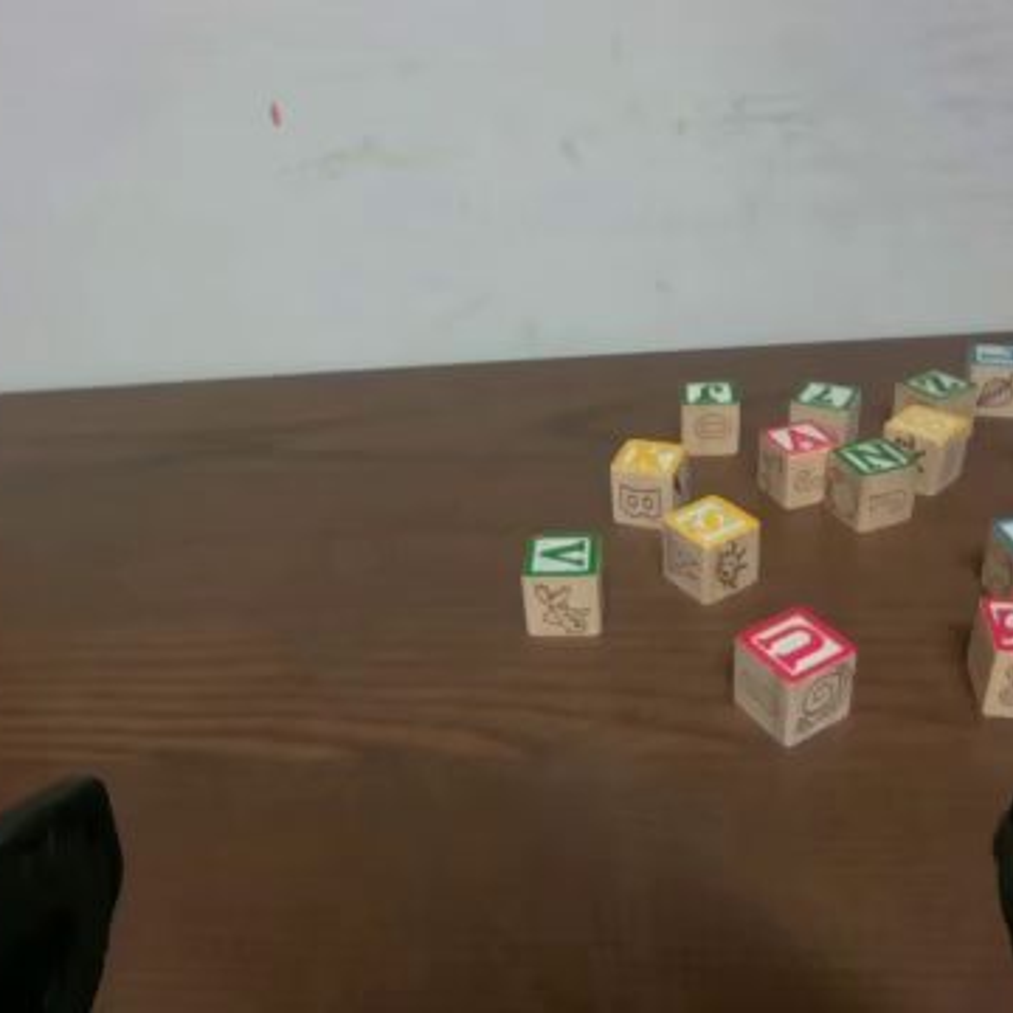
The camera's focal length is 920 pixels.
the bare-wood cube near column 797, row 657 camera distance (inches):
12.1
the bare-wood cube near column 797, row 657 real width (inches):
1.7
